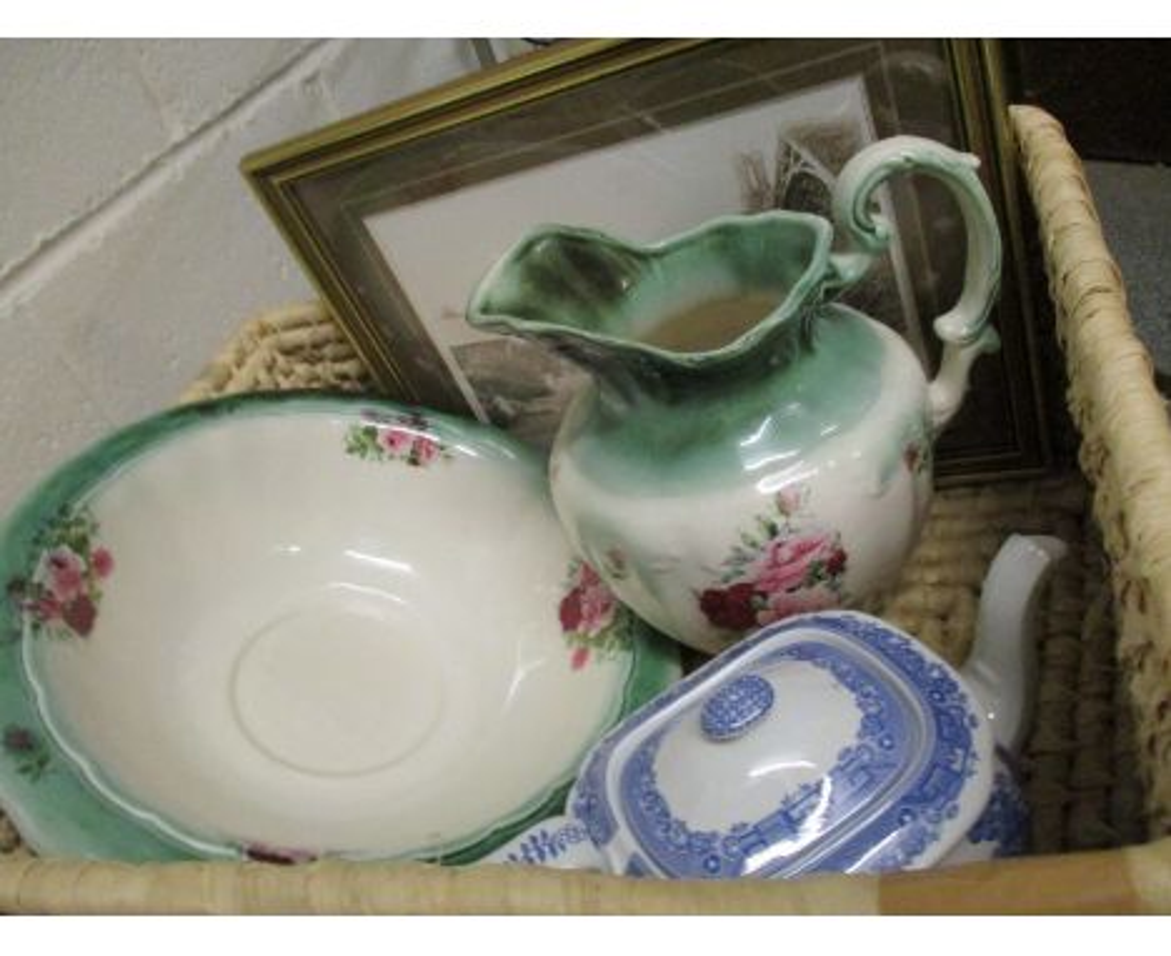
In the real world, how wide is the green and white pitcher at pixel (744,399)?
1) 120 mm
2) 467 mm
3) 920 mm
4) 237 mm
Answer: 4
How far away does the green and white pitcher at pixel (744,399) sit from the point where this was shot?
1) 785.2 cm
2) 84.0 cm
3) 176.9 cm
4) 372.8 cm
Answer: 2
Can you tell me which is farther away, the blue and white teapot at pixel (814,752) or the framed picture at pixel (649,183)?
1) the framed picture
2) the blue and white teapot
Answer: 1
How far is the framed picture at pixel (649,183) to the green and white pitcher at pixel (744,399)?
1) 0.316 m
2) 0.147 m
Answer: 2
